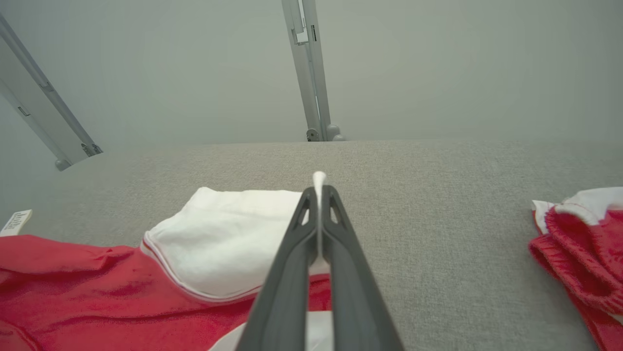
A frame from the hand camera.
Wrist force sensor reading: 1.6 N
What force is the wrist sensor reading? 1.6 N
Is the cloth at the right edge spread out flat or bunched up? It is bunched up.
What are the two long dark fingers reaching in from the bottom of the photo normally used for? They are normally used for gripping and picking things up.
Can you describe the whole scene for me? A gripper with dark fingers points out over a grey, carpet-like surface. Red and white cloth items lie on the left and in the middle, and another red and white bundle sits at the right edge. Behind them is a plain pale wall or panel with metal struts in front of it.
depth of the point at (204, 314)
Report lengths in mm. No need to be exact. The camera sees the point at (204, 314) at a depth of 181 millimetres.
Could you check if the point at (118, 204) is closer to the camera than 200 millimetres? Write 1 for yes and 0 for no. 0
